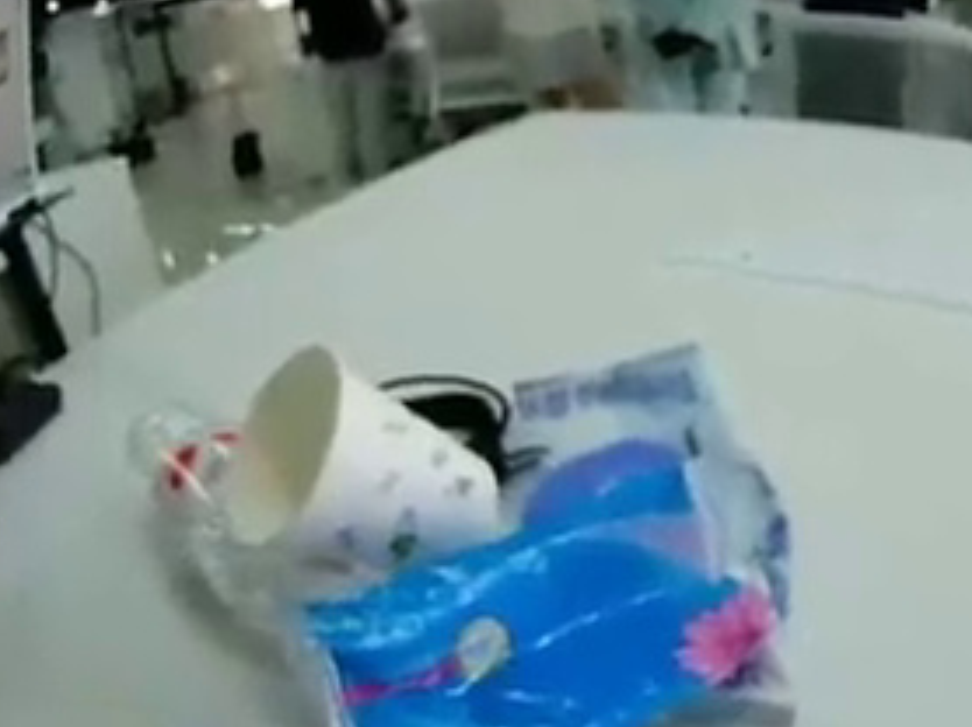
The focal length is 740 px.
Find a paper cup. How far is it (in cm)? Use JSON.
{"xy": [337, 477], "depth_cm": 21.9}
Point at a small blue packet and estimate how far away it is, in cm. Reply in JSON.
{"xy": [515, 655], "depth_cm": 20.7}
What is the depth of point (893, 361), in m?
0.395
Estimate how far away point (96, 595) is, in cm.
31.1
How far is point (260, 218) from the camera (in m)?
3.627
